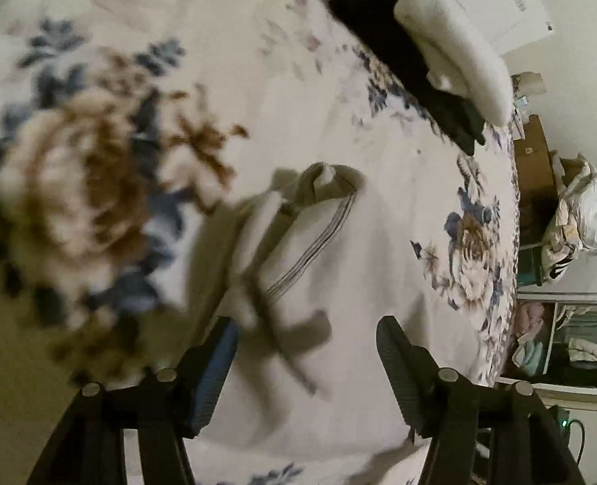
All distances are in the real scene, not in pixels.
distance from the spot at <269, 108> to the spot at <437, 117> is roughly 27.0 cm
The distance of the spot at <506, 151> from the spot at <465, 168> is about 40.0 cm.
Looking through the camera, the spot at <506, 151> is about 58.2 cm away.
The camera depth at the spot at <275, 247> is 16.4 cm.
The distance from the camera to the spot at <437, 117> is 32.7 cm.
